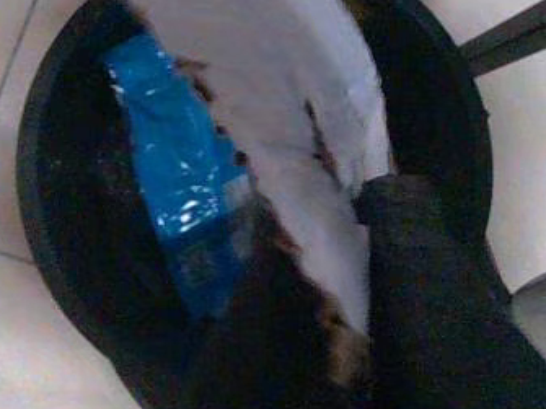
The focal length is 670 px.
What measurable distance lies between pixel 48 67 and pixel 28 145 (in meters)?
0.047

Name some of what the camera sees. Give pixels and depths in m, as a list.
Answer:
- blue packet (171,167): 0.461 m

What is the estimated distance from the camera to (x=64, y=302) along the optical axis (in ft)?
1.215

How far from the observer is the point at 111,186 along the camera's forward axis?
485 millimetres

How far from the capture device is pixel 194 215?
474 millimetres

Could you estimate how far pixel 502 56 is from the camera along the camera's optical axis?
0.485 metres

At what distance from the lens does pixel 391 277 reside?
0.067 m

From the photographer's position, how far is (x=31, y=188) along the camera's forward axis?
0.380m

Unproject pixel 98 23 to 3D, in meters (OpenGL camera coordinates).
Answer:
(-0.103, 0.108, -0.392)

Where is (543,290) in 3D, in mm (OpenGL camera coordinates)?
(155, -49, -380)

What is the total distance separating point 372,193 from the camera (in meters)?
0.081

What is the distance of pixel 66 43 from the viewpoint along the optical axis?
0.384 meters
